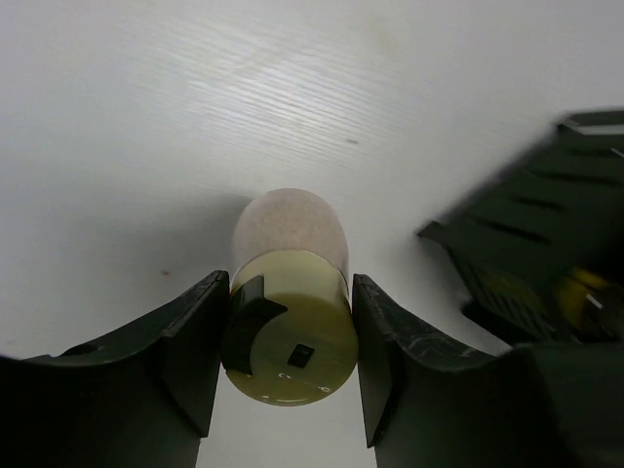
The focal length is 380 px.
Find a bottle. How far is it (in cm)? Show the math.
Pixel: (289, 351)
Edges: (232, 297), (347, 297)
Size in pixels = 347 - 232 = 115 px
Physical size ≈ 3.9 cm
Distance from the camera = focal length · physical size / size in pixels = 380 · 3.9 / 115 = 12.9 cm
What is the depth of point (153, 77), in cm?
26.2
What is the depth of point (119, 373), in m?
0.061
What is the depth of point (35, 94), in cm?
24.7
